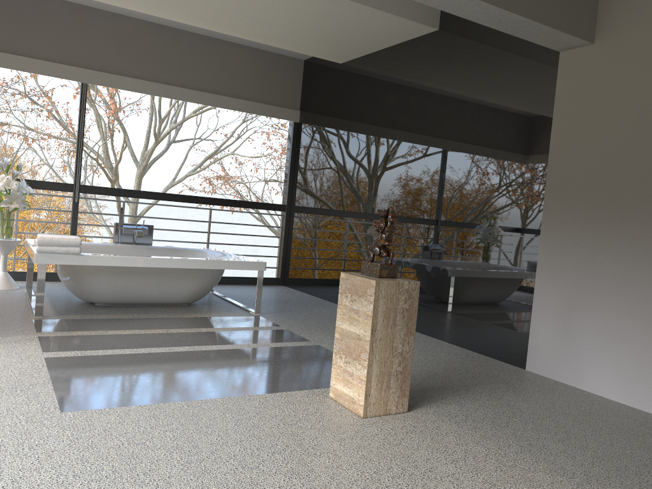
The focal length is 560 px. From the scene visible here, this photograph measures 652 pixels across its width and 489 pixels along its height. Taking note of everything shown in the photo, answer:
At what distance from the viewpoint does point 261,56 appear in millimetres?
7128

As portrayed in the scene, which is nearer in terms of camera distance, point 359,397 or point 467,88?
point 359,397

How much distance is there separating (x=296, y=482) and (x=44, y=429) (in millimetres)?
1102

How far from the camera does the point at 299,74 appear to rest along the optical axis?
7421 millimetres

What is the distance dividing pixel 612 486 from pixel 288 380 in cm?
175

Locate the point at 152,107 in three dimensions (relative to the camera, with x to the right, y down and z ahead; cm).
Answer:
(-595, -451, 1938)

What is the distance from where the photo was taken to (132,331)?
4.22 metres

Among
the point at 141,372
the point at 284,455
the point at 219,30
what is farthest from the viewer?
the point at 219,30

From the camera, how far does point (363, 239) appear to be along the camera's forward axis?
602 centimetres

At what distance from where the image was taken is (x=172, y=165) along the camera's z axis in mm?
8395

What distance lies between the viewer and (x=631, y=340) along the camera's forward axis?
3482 millimetres

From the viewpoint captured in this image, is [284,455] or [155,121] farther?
[155,121]

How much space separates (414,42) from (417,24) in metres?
0.38

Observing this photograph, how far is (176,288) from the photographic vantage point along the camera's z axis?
5204mm

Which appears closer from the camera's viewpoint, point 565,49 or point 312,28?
point 565,49

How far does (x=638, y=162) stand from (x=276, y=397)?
8.60 ft

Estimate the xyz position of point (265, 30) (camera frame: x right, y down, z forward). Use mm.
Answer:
(-612, -2092, 5678)

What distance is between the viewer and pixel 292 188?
7.52 meters

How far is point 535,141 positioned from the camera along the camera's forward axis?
13.7 feet

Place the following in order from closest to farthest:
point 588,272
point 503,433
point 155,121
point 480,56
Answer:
1. point 503,433
2. point 588,272
3. point 480,56
4. point 155,121

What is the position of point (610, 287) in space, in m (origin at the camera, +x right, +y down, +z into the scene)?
(1.82, 0.31, 3.62)

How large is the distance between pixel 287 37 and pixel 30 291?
356 centimetres

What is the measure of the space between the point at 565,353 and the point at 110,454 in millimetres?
2994
